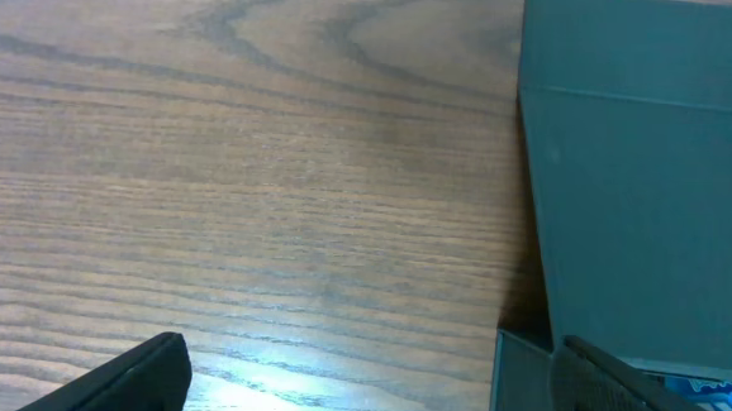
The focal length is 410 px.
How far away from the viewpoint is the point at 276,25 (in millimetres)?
288

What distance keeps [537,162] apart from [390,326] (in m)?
0.137

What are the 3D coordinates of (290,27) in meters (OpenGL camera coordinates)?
(-0.053, 0.125, -0.288)

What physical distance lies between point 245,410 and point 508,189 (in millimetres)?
225

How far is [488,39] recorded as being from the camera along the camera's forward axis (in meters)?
0.288

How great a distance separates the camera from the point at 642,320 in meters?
0.196

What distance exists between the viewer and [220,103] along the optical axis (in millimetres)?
282

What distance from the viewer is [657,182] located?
241 mm

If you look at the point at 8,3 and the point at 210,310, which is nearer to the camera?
the point at 210,310

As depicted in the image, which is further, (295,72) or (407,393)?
(295,72)

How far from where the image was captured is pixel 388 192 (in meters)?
0.276

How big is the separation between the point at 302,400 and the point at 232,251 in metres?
0.107

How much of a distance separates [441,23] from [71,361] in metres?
0.336

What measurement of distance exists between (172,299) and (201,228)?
5.0 cm

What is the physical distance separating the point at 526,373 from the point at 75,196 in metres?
0.303

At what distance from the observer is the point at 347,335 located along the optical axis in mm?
266

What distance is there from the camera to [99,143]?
0.279 metres

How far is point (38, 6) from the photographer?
0.948ft

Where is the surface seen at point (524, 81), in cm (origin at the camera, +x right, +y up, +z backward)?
(10.9, 8.5, -28.2)

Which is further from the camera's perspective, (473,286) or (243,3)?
(243,3)

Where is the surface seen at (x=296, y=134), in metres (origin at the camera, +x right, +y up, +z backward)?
(-0.047, 0.048, -0.280)
